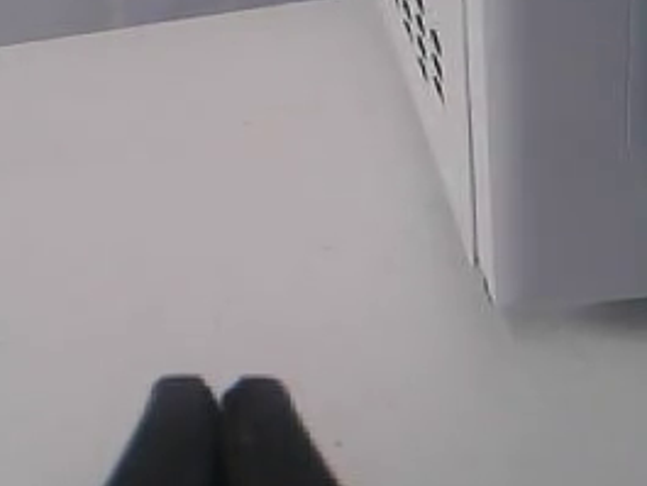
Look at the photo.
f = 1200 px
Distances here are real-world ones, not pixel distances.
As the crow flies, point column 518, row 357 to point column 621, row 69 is 116 mm.
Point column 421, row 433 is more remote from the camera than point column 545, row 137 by 52 mm.
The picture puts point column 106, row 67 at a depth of 561 mm.
